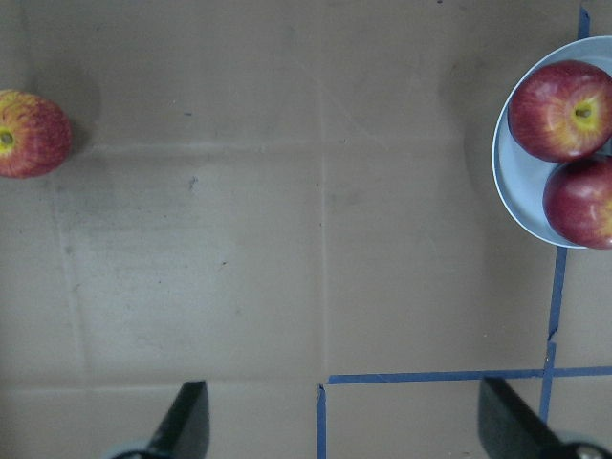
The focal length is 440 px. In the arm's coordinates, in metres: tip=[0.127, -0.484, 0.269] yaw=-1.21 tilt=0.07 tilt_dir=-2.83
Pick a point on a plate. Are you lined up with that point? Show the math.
Plate: pixel (521, 174)
Where the gripper would land: (322, 244)
Offset right in the picture ≈ 0.184 m
Offset up in the picture ≈ 0.063 m
Picture right, in the arm's axes = (cos(yaw), sin(yaw)) = (cos(-1.21), sin(-1.21)) = (0.353, -0.936)
Picture up, in the arm's axes = (-sin(yaw), cos(yaw)) = (0.936, 0.353)
Move = offset right * picture right + offset up * picture up = 0.184 * (0.353, -0.936) + 0.063 * (0.936, 0.353) = (0.124, -0.150) m
Target = tip + move = (0.127, -0.484) + (0.124, -0.150) = (0.251, -0.634) m
Length of the move = sqrt(0.124^2 + (-0.150)^2) = 0.195 m
Lined up (within 0.02 m)? 0.195 >= 0.02, so no
